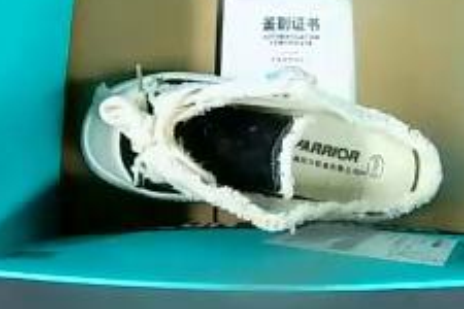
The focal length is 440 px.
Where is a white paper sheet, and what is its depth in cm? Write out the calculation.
Location: (287, 29)
Edge pixels: (219, 47), (353, 47)
Size in the image = 353 - 219 = 134 px
Real size ~ 11.2 cm
Depth = focal length * real size / size in the image = 440 * 11.2 / 134 = 36.8 cm
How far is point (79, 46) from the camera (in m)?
0.339
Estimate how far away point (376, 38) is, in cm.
34.2
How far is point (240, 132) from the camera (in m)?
0.269
